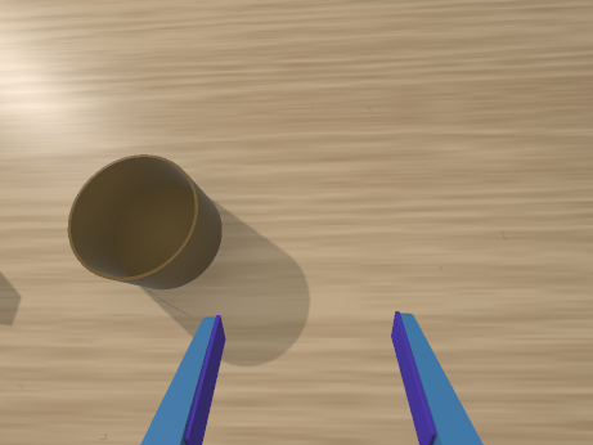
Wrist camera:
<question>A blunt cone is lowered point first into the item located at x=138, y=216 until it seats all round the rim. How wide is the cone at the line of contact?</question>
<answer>8 cm.</answer>
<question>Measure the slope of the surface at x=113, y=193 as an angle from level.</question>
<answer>90°.</answer>
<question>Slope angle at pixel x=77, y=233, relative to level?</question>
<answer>89°.</answer>
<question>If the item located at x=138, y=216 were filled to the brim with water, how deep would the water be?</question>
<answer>5 cm.</answer>
